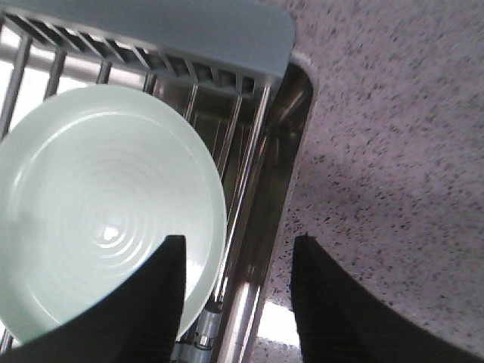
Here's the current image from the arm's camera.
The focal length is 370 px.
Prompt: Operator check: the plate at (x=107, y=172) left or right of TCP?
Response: left

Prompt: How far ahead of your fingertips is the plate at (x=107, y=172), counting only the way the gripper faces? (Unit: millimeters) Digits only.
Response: 145

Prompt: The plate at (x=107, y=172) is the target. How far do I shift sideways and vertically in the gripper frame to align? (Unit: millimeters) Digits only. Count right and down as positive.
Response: (-93, 25)

